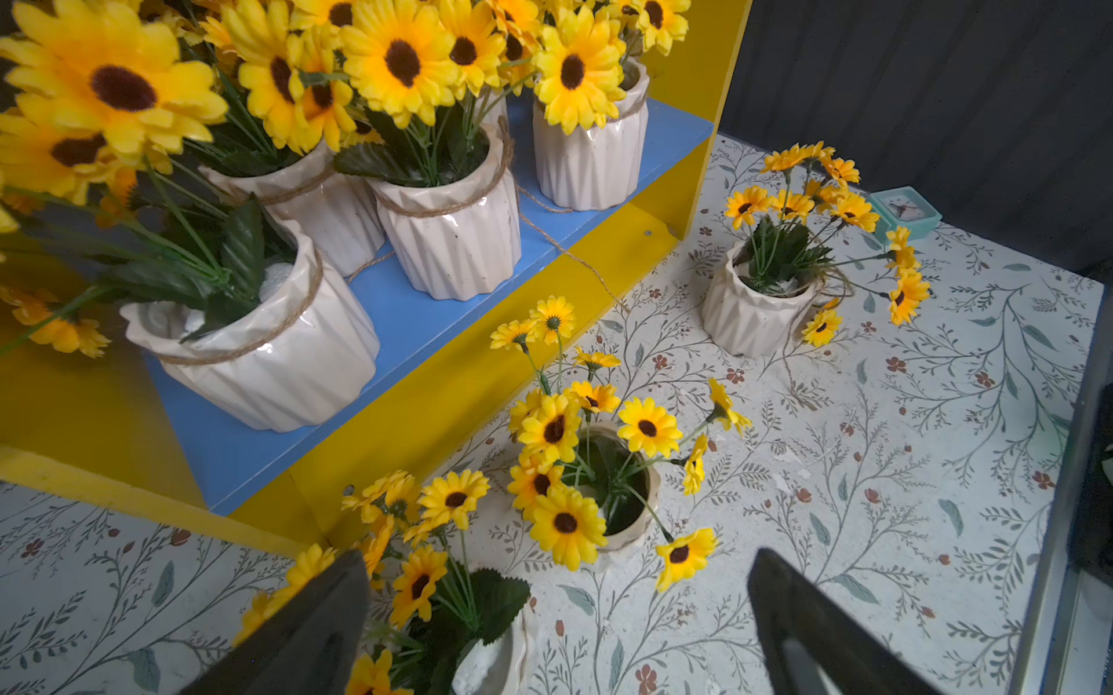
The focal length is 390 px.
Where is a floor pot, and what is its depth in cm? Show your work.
Pixel: (589, 163)
Endpoints: (534, 136), (644, 136)
Span in the image = 644 - 534 = 110 px
Physical span ≈ 8.5 cm
Depth = focal length * physical span / span in the image = 390 * 8.5 / 110 = 30.1 cm
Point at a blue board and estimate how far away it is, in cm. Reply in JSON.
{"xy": [237, 457], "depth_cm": 22.0}
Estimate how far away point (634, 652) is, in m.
0.280
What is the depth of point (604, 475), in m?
0.280
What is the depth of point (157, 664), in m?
0.287
